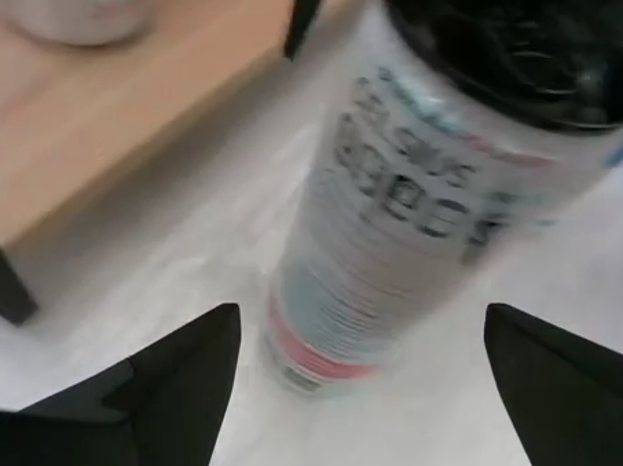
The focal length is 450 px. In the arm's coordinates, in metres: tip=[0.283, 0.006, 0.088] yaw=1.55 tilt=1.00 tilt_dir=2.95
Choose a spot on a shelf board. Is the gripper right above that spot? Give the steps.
Shelf board: at (41, 116)
Where the gripper would land: (284, 420)
Offset right in the picture: about -0.116 m
Offset up in the picture: about 0.101 m
Picture right, in the arm's axes = (cos(yaw), sin(yaw)) = (cos(1.55), sin(1.55)) = (0.021, 1.000)
Picture up, in the arm's axes = (-sin(yaw), cos(yaw)) = (-1.000, 0.021)
Move = offset right * picture right + offset up * picture up = -0.116 * (0.021, 1.000) + 0.101 * (-1.000, 0.021) = (-0.103, -0.114) m
New position = tip + move = (0.283, 0.006) + (-0.103, -0.114) = (0.180, -0.108) m
Distance to move = sqrt((-0.103)^2 + (-0.114)^2) = 0.154 m
Lined up (within 0.02 m)? 0.154 >= 0.02, so no
